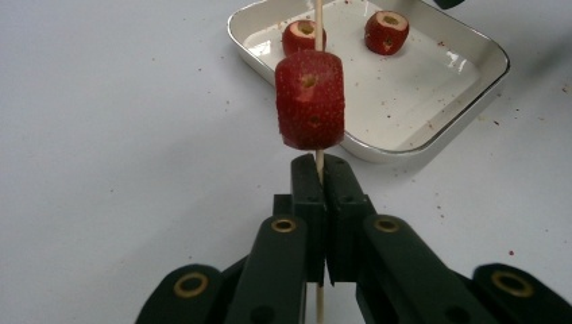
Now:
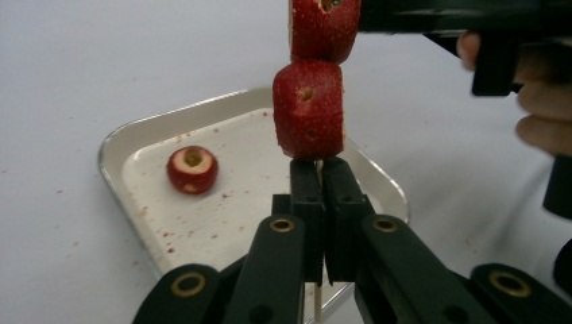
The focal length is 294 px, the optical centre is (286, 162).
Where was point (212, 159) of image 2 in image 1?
[322, 29]
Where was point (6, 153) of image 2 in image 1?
[148, 46]
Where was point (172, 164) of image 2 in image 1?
[290, 32]
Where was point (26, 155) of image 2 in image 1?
[163, 47]
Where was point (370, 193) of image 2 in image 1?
[461, 56]
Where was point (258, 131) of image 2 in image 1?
[345, 15]
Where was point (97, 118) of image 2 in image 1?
[205, 17]
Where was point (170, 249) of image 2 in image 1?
hidden
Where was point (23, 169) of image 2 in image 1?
[166, 56]
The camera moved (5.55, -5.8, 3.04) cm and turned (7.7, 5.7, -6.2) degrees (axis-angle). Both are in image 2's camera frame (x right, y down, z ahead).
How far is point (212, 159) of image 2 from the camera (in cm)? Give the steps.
Match in image 1: (322, 29)
Lens distortion: small
With the camera's turn undone = (322, 29) rotated by (-7.7, -5.7, 6.2) degrees = (303, 78)
Parallax in x = 303 - 212 = 91 px
Pixels from centre = 303 - 286 = 17 px
Depth = (focal length * move right - pixels from centre * move ahead) / parallax = (294 * 5.55 - 17 * 3.04) / 91 = (1631.7 - 51.68) / 91 = 1580.02 / 91 = 17.4 cm
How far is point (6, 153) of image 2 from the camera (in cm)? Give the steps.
Match in image 1: (148, 46)
Lens distortion: small
With the camera's turn undone = (148, 46) rotated by (-7.7, -5.7, 6.2) degrees = (130, 69)
Parallax in x = 130 - 6 = 124 px
Pixels from centre = 130 - 286 = -156 px
Depth = (focal length * move right - pixels from centre * move ahead) / parallax = (294 * 5.55 - (-156) * 3.04) / 124 = (1631.7 - (-474.24)) / 124 = 2105.94 / 124 = 17.0 cm
